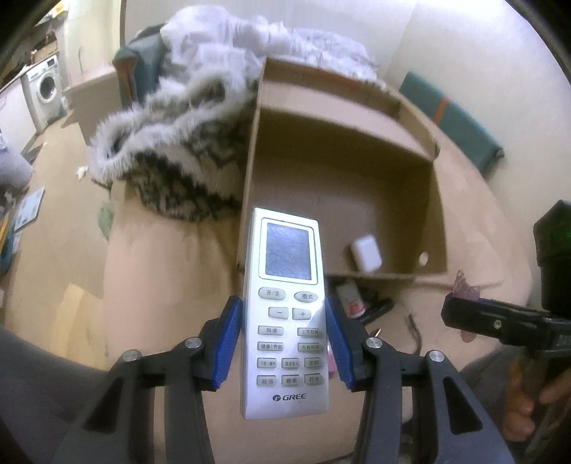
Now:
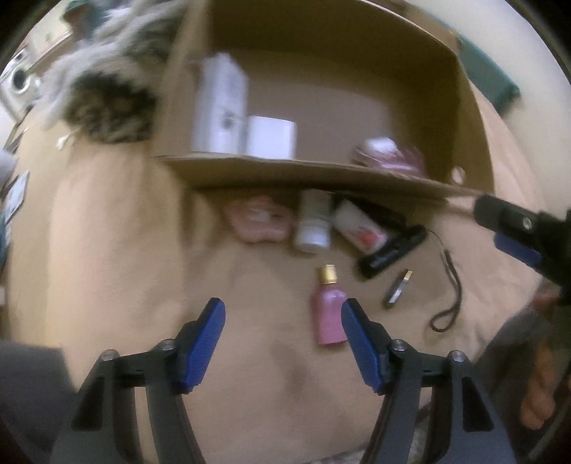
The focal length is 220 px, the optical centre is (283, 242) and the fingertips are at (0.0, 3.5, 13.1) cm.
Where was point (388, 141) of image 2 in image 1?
[370, 239]
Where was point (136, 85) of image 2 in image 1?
[195, 180]
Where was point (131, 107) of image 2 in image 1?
[187, 192]
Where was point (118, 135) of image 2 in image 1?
[174, 212]
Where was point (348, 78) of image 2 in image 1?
[345, 183]
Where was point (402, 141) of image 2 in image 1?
[382, 234]
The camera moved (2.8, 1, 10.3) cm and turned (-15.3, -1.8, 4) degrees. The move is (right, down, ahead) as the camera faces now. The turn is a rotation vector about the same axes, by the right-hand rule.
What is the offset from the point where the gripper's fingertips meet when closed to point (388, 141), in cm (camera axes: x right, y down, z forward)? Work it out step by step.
In image 1: (370, 239)
Lens distortion: too large to triangulate
Depth by eye ~ 19.5 cm
Right of the camera ~ 11.1 cm
Down from the camera ~ -10.7 cm
From the fingertips = (right, down, depth) - fingertips = (11.1, -10.7, 19.5) - (0.0, 3.5, 13.1) = (11.1, -14.2, 6.4) cm
Between the fingers? no
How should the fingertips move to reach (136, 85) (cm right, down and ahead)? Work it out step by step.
In image 1: (195, 180)
Lens distortion: too large to triangulate
Depth by eye ~ 13.3 cm
Right of the camera ~ -14.0 cm
Down from the camera ~ -15.1 cm
From the fingertips = (right, down, depth) - fingertips = (-14.0, -15.1, 13.3) - (0.0, 3.5, 13.1) = (-14.0, -18.6, 0.2) cm
Between the fingers? no
